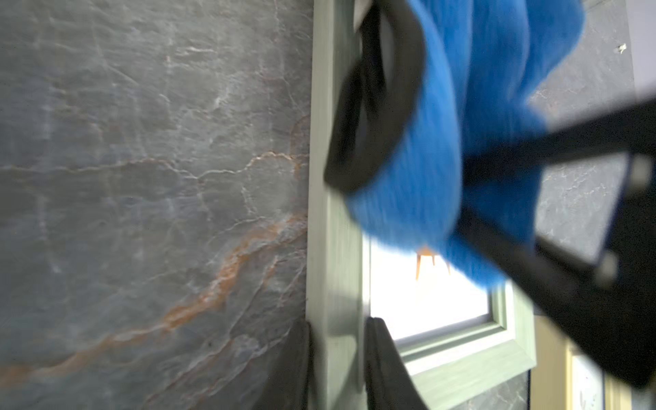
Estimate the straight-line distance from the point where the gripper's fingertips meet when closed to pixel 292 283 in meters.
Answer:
0.024

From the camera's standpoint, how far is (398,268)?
12.0 centimetres

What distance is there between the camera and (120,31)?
0.078 meters

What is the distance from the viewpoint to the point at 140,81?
0.262 ft

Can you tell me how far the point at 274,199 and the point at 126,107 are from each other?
2.26 inches

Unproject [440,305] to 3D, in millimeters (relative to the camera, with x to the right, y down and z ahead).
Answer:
(65, 57, 134)

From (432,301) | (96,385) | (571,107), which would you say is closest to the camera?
(96,385)

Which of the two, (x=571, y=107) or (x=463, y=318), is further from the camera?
(x=571, y=107)

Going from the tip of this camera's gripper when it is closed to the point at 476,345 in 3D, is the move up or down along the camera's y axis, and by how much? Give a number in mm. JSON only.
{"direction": "down", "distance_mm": 25}

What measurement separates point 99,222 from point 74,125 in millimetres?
29

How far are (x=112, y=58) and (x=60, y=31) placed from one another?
1.3 cm

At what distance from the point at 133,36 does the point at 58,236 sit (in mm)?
66

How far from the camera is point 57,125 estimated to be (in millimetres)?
70

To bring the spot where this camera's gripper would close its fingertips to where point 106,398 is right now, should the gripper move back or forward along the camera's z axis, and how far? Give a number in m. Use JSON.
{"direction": "back", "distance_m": 0.025}

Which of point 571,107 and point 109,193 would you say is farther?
point 571,107

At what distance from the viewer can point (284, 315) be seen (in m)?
0.096

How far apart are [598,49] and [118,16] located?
49.8 centimetres

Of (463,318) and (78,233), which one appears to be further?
(463,318)

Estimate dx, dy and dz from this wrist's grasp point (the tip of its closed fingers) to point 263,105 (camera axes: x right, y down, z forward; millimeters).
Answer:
(-28, -89, 3)

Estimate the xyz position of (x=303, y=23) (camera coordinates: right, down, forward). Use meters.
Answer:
(-0.012, -0.079, 0.109)

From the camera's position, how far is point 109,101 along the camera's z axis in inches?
2.98

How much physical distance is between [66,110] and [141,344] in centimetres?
7.3

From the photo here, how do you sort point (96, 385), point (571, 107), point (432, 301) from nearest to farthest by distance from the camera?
point (96, 385)
point (432, 301)
point (571, 107)

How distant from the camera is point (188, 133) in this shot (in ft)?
0.279

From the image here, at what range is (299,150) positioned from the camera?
0.340 ft

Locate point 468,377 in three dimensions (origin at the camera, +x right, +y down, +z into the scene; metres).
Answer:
(0.075, 0.088, 0.123)

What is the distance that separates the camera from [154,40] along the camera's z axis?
0.270ft
